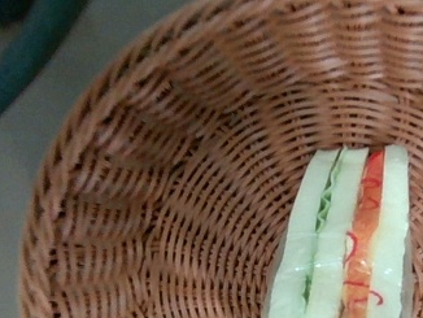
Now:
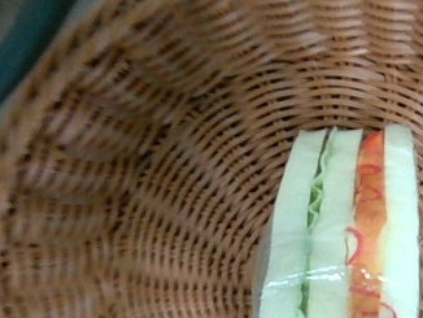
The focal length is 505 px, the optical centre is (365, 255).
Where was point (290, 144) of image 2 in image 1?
[309, 159]
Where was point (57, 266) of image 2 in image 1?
[97, 265]
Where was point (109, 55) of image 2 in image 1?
[155, 76]
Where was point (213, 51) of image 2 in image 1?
[245, 73]
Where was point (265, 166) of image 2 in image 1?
[288, 178]
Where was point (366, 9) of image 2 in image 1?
[384, 40]
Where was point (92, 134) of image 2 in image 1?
[134, 146]
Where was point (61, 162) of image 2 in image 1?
[106, 171]
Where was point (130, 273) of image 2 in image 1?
[161, 272]
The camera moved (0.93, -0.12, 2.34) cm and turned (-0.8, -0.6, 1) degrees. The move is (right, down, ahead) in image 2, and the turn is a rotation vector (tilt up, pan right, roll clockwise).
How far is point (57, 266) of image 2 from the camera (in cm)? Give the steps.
Match in image 1: (97, 265)
Lens distortion: small
With the camera's turn undone = (97, 265) rotated by (0.8, 0.6, -1) degrees = (104, 263)
Shift in x = 104 - 57 = 47 px
Pixels from centre = 104 - 365 = -261 px
Depth = (focal length · move right - pixels from centre · move ahead) / shift = (505 · 0.93 - (-261) · 2.34) / 47 = (469.65 - (-610.74)) / 47 = 1080.39 / 47 = 23.0 cm
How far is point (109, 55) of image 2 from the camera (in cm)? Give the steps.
Match in image 1: (155, 76)
Lens distortion: small
With the camera's turn undone = (155, 76) rotated by (0.8, 0.6, -1) degrees = (157, 72)
Shift in x = 157 - 109 = 48 px
Pixels from centre = 157 - 365 = -208 px
Depth = (focal length · move right - pixels from centre · move ahead) / shift = (505 · 0.93 - (-208) · 2.34) / 48 = (469.65 - (-486.72)) / 48 = 956.37 / 48 = 19.9 cm
